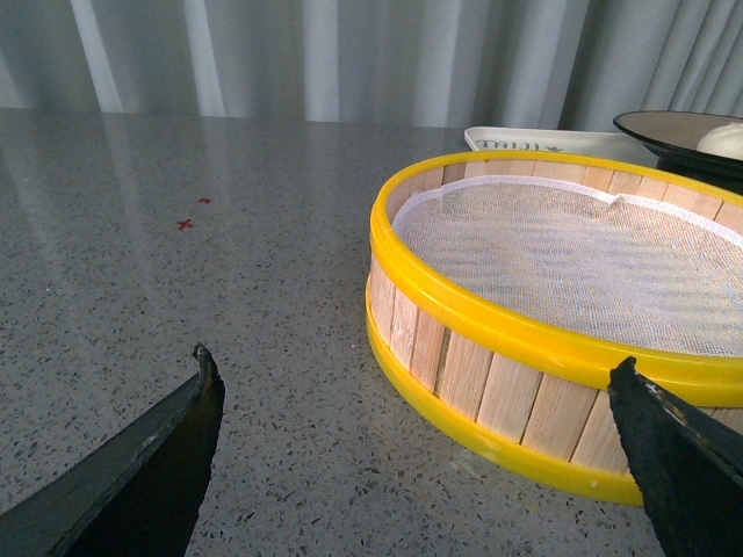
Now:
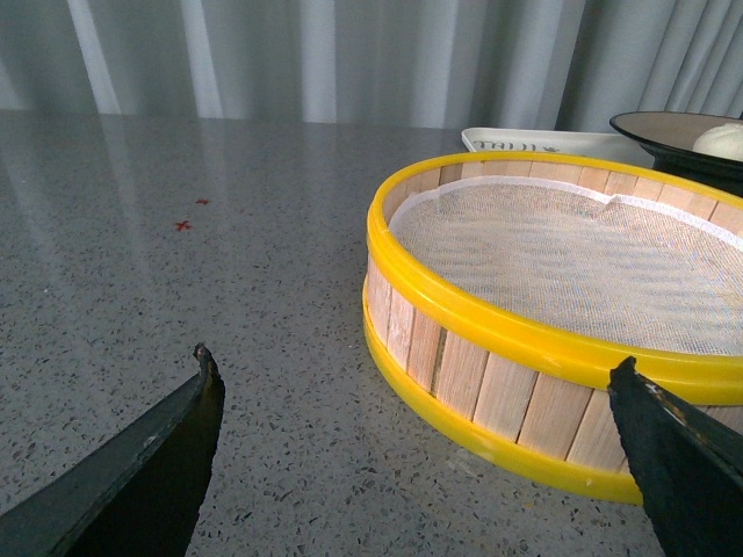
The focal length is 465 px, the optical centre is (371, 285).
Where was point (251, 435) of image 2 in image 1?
[253, 435]
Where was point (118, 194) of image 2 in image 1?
[121, 192]
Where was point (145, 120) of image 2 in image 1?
[147, 118]
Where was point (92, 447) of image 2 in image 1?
[93, 446]
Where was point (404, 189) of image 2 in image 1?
[407, 188]
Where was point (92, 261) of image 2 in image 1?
[94, 260]
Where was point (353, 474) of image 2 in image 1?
[356, 474]
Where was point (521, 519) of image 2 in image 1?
[526, 520]
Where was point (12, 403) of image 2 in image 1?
[14, 402]
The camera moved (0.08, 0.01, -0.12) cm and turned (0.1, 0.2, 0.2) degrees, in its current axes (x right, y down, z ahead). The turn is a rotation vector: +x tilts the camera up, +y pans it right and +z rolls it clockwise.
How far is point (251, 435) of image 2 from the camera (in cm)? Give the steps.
Same point in image 1: (253, 435)
Lens distortion: small
With the camera's turn undone = (253, 435) rotated by (-0.1, -0.2, -0.2) degrees = (252, 436)
Shift in x = 252 - 251 = 1 px, too small to triangulate
Depth by eye: about 19.2 cm
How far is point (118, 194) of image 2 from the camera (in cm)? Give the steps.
Same point in image 1: (121, 192)
Lens distortion: small
With the camera's turn undone = (121, 192) rotated by (-0.1, -0.2, -0.2) degrees = (119, 194)
Shift in x = 119 - 118 = 1 px, too small to triangulate
Depth by eye: about 41.0 cm
